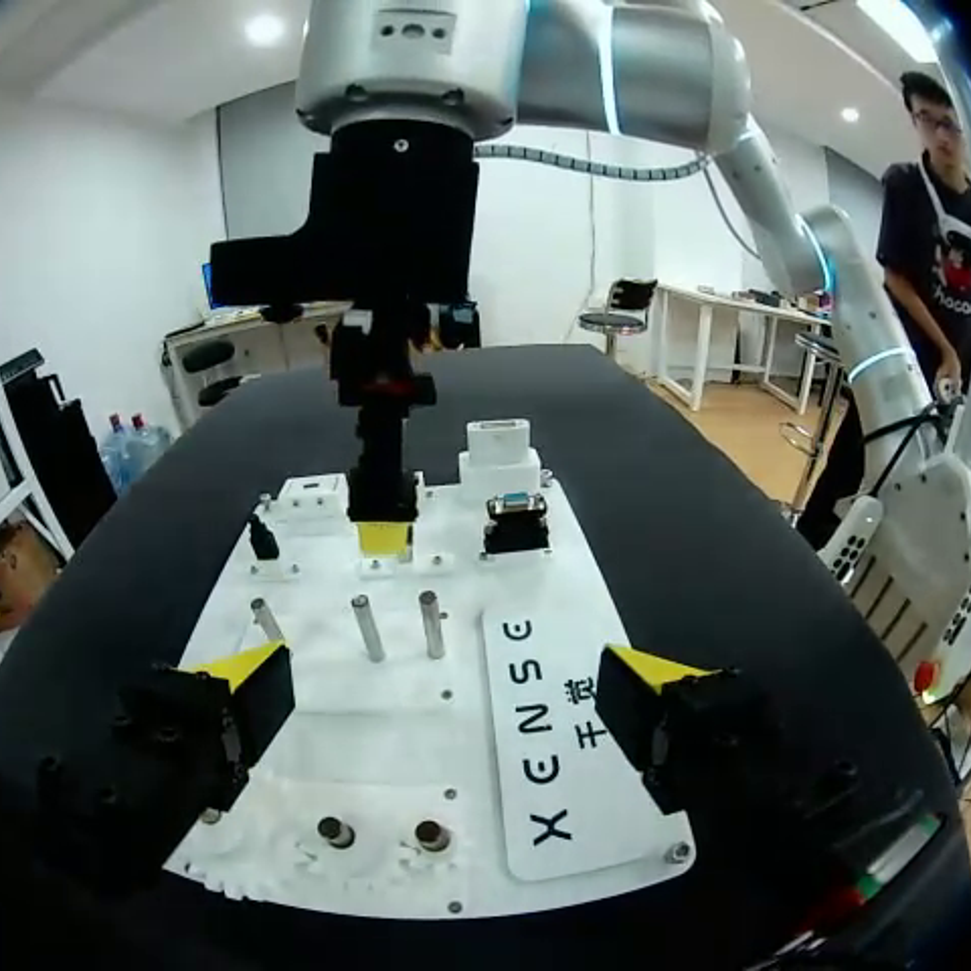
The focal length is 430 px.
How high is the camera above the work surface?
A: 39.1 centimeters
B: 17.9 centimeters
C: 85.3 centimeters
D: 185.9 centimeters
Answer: B
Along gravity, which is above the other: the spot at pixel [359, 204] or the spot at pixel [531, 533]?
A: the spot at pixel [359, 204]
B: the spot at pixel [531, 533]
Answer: A
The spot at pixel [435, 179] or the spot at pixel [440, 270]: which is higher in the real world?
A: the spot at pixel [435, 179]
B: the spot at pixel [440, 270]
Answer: A
